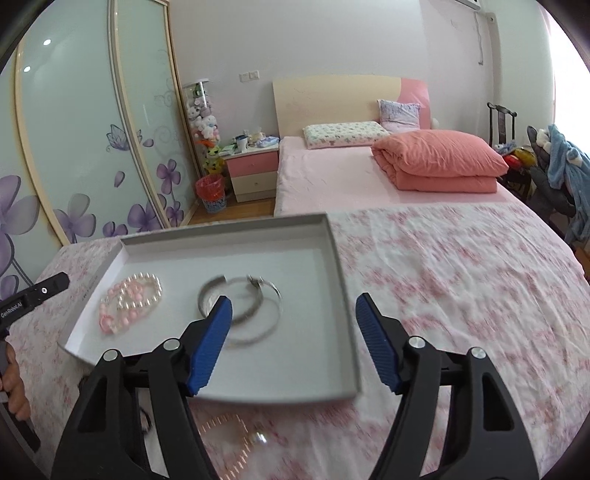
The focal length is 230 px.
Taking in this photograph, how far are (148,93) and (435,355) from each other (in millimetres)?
1983

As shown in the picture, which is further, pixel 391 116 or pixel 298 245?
pixel 391 116

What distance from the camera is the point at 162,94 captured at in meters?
1.377

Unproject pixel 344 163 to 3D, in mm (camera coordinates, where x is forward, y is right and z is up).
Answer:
(1312, 307, 464)

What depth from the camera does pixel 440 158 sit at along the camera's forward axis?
84.8cm

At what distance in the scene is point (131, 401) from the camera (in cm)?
4.9

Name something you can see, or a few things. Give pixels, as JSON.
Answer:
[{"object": "tray", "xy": [332, 259]}]

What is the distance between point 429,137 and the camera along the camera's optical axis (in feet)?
3.053

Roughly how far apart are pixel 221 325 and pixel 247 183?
1.924 meters

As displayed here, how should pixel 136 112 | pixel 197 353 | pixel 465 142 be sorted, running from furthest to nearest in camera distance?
pixel 136 112, pixel 465 142, pixel 197 353

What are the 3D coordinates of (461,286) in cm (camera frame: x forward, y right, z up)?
(19.4, 18.1, -5.0)

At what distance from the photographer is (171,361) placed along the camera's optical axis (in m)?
0.061

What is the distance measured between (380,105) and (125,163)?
6.729ft

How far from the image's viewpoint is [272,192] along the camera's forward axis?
1.962 meters

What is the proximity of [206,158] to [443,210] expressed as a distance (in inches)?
80.34

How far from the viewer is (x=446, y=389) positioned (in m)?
0.119

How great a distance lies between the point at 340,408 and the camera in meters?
0.129

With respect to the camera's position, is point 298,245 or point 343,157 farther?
point 343,157
